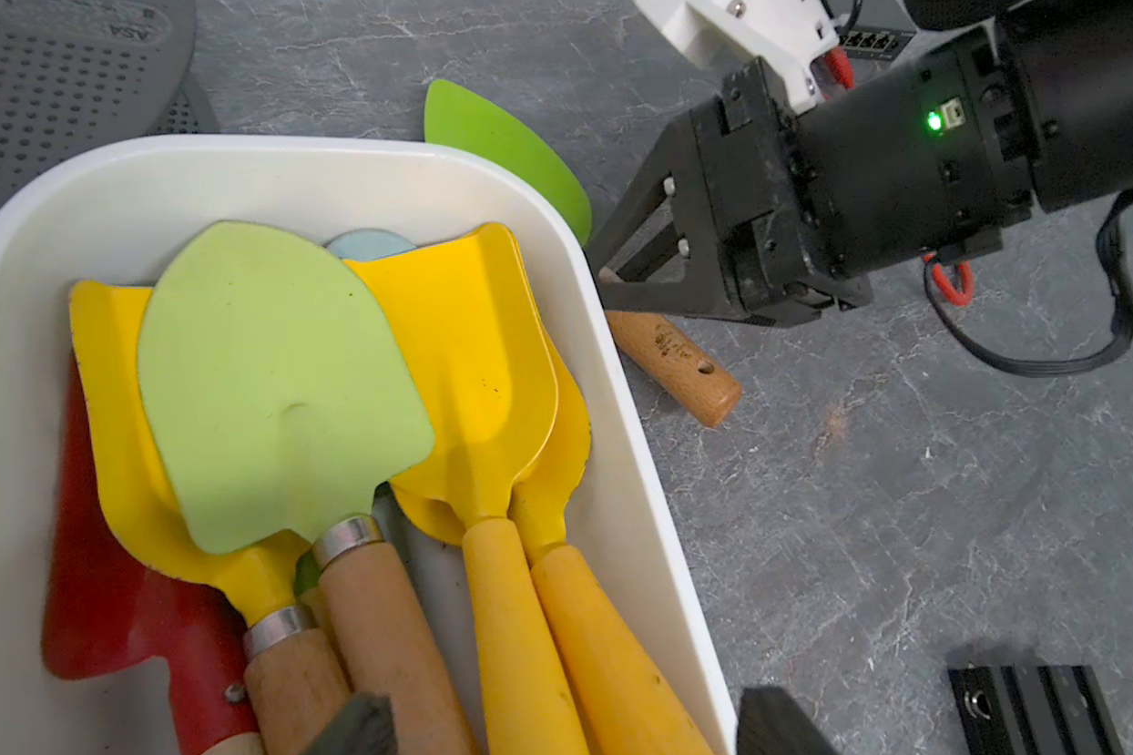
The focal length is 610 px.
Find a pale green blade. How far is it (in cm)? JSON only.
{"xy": [285, 409], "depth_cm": 18.3}
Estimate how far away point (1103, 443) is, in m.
0.36
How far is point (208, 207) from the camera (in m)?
0.18
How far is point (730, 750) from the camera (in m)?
0.15
